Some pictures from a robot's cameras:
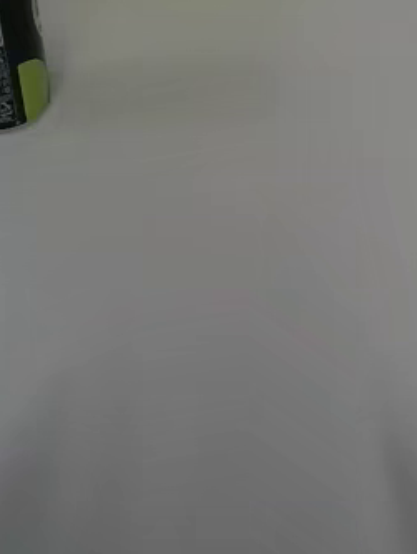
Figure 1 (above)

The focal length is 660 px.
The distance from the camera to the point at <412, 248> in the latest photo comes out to 267 mm.
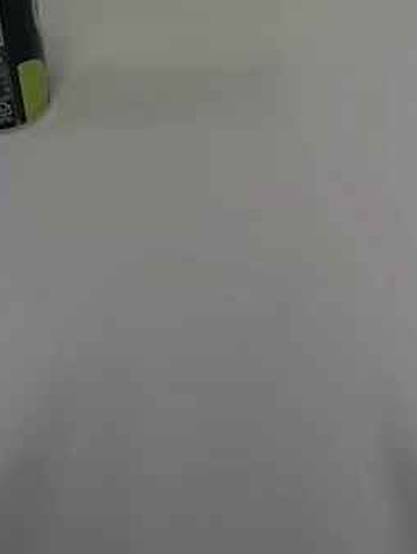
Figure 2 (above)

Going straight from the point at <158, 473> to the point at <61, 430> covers 33 mm.
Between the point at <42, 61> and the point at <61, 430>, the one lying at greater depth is the point at <42, 61>.
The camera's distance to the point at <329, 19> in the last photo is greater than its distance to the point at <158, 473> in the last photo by 195 mm.
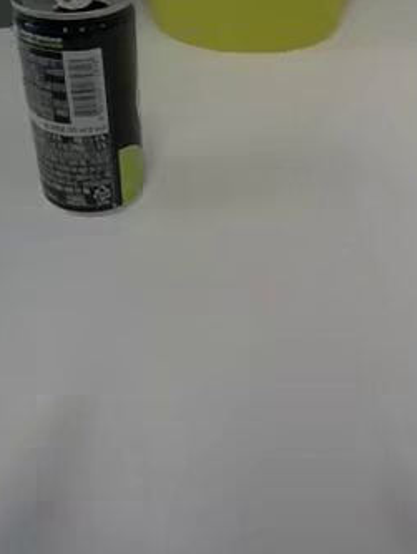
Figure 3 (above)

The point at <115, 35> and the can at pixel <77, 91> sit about 29 mm from each other.
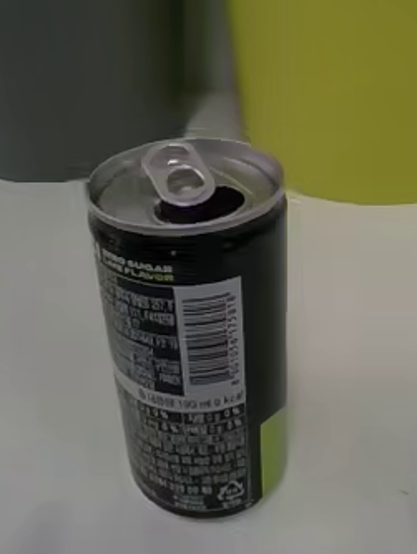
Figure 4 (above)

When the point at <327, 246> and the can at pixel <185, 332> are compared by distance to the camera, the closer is the can at pixel <185, 332>.
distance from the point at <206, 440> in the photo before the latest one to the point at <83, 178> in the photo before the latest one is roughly 136 mm
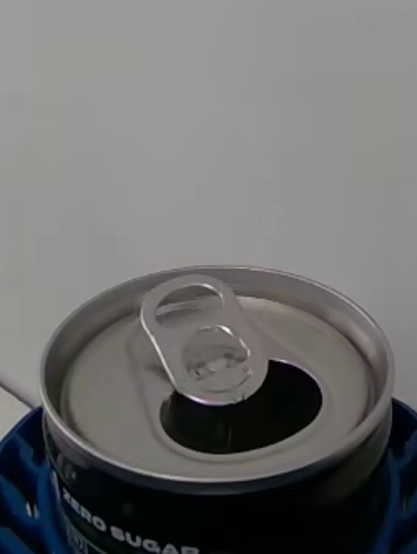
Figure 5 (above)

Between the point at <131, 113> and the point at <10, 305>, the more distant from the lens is the point at <10, 305>.
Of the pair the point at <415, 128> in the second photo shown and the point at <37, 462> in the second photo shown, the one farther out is the point at <415, 128> in the second photo shown.
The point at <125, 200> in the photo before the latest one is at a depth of 162 mm.
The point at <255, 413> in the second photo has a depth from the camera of 216 mm.
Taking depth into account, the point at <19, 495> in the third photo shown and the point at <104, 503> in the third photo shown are 27 mm apart.
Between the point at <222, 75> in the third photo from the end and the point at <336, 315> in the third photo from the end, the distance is 228 mm.
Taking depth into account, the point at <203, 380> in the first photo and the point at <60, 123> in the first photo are 157 mm apart.
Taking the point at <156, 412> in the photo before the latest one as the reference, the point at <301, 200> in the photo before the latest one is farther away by 191 mm.
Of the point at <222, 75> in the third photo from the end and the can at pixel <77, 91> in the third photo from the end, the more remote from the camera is the point at <222, 75> in the third photo from the end.
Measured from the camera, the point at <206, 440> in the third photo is 230 mm away.
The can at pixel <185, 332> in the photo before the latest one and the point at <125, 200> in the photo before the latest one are 36 mm apart.
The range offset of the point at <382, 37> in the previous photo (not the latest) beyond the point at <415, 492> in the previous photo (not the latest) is 93 mm.
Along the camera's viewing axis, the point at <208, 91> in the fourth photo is 528 mm out.
